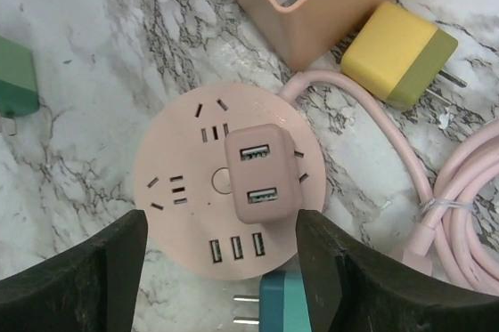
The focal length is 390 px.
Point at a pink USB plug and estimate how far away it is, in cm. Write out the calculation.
Pixel: (259, 146)
Endpoints: (256, 127), (271, 221)
Span in pixels = √((271 − 256)² + (221 − 127)²) = 95 px
Actual span ≈ 3.9 cm
Distance from the camera = focal length × actual span ÷ span in pixels = 390 × 3.9 ÷ 95 = 16.0 cm
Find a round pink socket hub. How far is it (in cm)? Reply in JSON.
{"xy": [224, 248], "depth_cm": 20.9}
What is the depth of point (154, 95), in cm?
25.0
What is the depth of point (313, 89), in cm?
23.0
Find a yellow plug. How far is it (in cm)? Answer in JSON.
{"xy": [401, 50], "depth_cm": 19.5}
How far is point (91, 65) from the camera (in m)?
0.259
